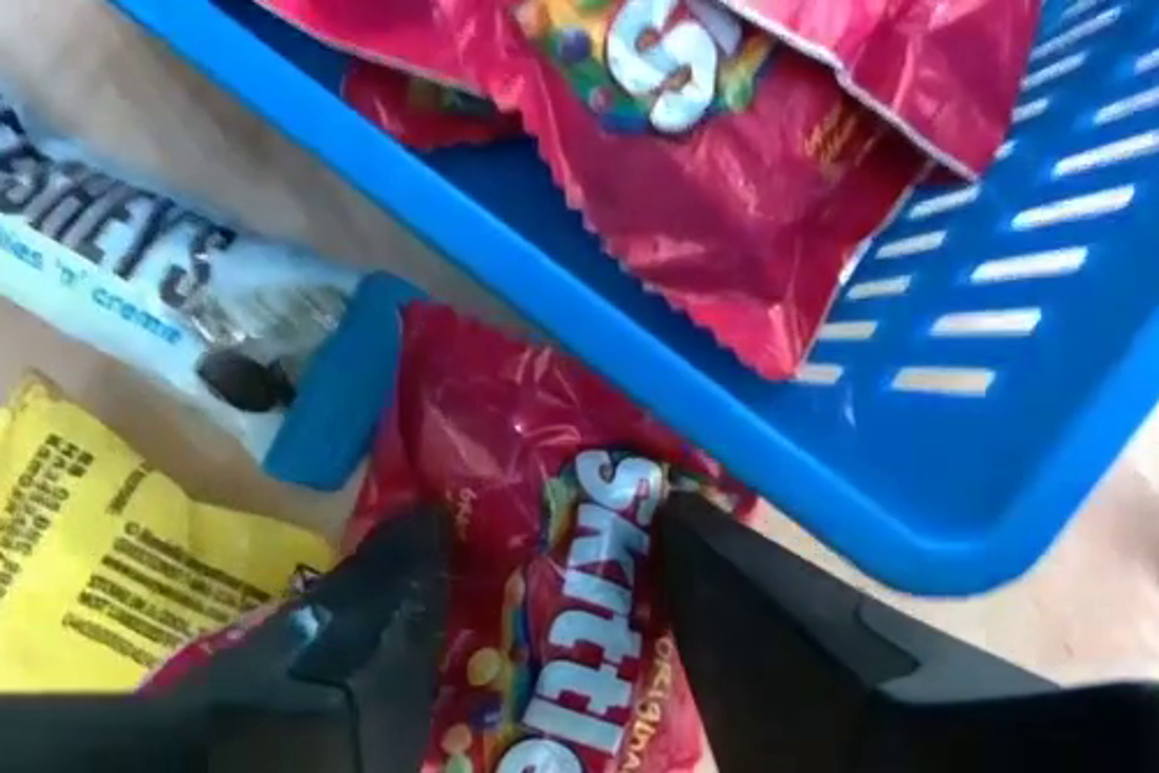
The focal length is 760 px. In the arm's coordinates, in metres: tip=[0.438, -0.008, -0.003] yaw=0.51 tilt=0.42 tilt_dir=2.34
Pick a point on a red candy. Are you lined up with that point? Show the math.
Red candy: at (517, 440)
Where the gripper would land: (572, 539)
Offset right in the image ~ -0.007 m
Offset up in the image ~ 0.014 m
Image right, in the arm's axes = (cos(yaw), sin(yaw)) = (cos(0.51), sin(0.51)) = (0.873, 0.488)
Image up, in the arm's axes = (-sin(yaw), cos(yaw)) = (-0.488, 0.873)
Move = offset right * image right + offset up * image up = -0.007 * (0.873, 0.488) + 0.014 * (-0.488, 0.873) = (-0.013, 0.009) m
Target = tip + move = (0.438, -0.008) + (-0.013, 0.009) = (0.425, 0.001) m
Length of the move = sqrt((-0.013)**2 + 0.009**2) = 0.016 m
Lined up (within 0.02 m)? 0.016 < 0.02, so yes
